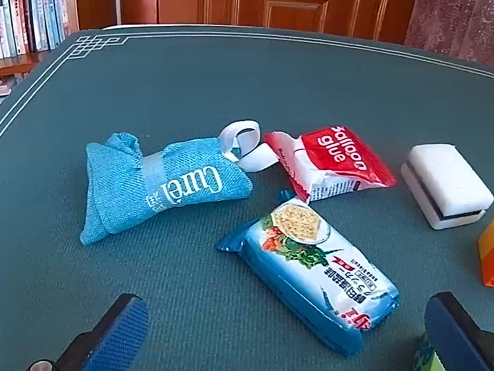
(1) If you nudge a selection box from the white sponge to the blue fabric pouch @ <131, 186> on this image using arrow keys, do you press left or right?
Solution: Left.
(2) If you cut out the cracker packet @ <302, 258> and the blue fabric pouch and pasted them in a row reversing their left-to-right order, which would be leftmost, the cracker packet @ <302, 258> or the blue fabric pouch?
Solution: The cracker packet.
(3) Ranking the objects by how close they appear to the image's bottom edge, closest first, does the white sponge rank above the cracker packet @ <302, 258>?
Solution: No.
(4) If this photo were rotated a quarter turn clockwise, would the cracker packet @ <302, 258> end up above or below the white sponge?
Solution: Above.
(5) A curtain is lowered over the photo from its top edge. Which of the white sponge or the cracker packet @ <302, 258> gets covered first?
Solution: The white sponge.
